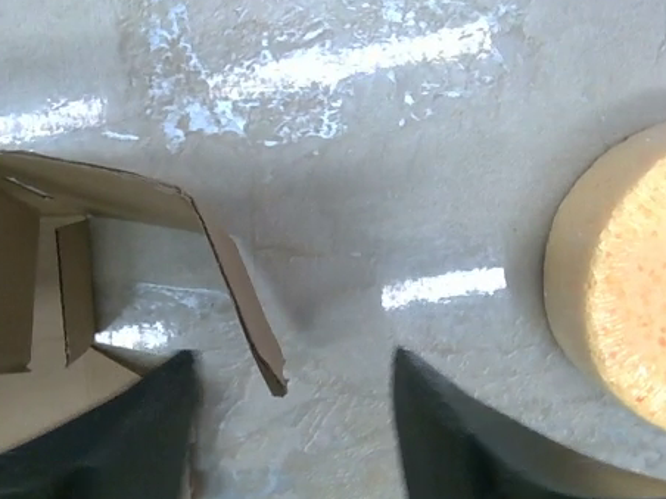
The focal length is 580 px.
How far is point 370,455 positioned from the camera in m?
0.23

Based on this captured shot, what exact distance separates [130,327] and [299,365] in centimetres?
6.7

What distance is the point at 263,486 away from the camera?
0.763ft

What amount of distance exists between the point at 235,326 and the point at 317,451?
0.06m

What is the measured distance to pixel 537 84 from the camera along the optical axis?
21.1 centimetres

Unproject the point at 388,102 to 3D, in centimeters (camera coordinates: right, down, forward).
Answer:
(1.9, -5.1, 21.0)

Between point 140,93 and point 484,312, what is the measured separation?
0.15 meters

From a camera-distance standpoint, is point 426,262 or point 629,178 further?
point 426,262

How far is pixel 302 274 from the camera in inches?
8.60

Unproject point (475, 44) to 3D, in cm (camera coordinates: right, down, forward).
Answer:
(4.9, -7.0, 20.8)

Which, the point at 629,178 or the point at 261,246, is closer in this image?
the point at 629,178

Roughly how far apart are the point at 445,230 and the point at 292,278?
0.196 ft

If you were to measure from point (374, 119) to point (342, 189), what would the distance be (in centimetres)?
2.7

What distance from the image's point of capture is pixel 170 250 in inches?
8.44

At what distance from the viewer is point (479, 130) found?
0.21 m

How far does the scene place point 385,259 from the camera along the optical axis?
219mm

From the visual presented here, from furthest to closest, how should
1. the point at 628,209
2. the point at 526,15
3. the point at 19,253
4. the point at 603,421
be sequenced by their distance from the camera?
the point at 603,421 → the point at 526,15 → the point at 628,209 → the point at 19,253

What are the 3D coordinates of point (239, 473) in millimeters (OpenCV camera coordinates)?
(-39, 92, 231)

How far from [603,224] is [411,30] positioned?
91 millimetres

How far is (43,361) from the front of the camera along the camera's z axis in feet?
0.71

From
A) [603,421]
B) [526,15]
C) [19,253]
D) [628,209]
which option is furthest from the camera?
[603,421]

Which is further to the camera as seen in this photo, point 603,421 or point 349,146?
point 603,421

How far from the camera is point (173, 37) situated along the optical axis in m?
0.20
